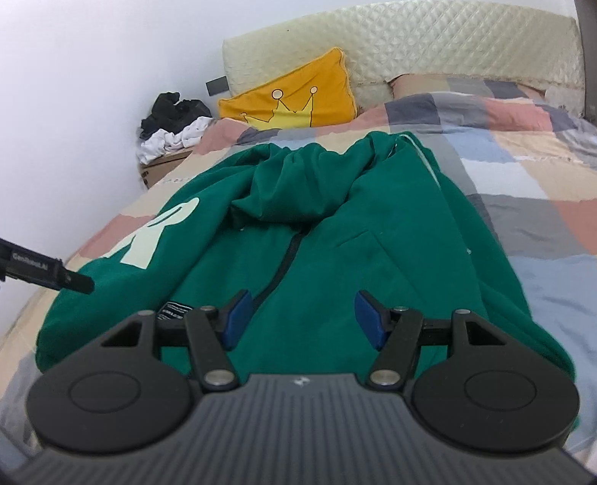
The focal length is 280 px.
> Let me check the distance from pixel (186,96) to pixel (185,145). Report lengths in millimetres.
486 mm
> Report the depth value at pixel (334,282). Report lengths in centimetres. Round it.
31 cm
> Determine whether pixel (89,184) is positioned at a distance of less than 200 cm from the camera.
Yes
